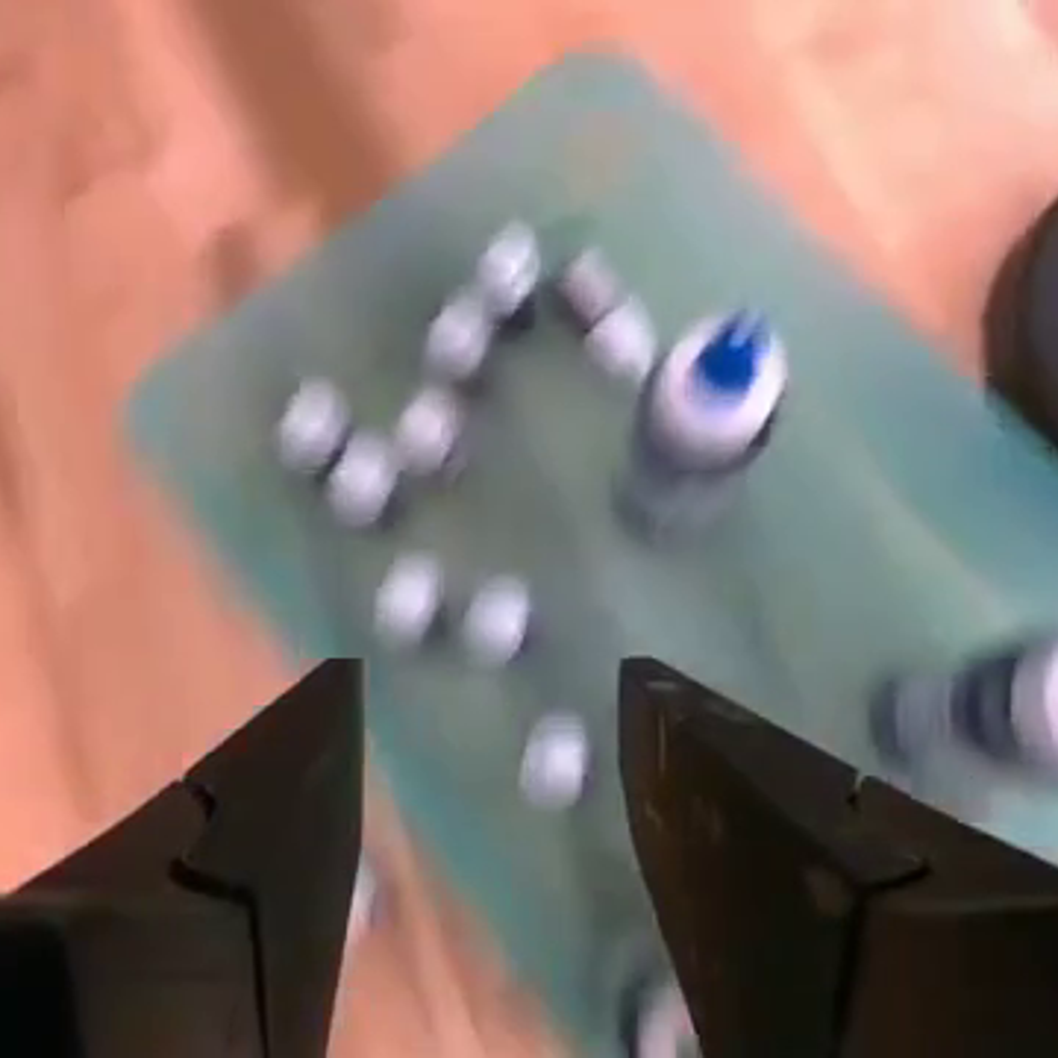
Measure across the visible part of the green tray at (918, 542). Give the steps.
Real span ≈ 22.4 cm
Edge pixels: (401, 800), (961, 377)
Span in pixels = √((961 - 401)² + (800 - 377)²) = 702 px
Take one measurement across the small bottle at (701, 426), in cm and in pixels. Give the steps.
Real span ≈ 3.1 cm
Edge pixels: (641, 388), (753, 459)
Span in pixels = √((753 - 641)² + (459 - 388)²) = 133 px
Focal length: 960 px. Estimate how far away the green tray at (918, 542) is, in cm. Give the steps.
Distance from the camera = focal length · real span / span in pixels = 960 · 22.4 / 702 = 30.6 cm
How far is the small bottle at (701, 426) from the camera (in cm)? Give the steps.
Distance from the camera = focal length · real span / span in pixels = 960 · 3.1 / 133 = 22.4 cm
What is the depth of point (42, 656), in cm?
32.3
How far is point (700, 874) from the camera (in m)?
0.082
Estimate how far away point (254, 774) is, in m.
0.075
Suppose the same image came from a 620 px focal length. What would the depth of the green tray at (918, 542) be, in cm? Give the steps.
Distance from the camera = focal length · real span / span in pixels = 620 · 22.4 / 702 = 19.8 cm
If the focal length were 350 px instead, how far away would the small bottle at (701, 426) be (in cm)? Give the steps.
Distance from the camera = focal length · real span / span in pixels = 350 · 3.1 / 133 = 8.2 cm
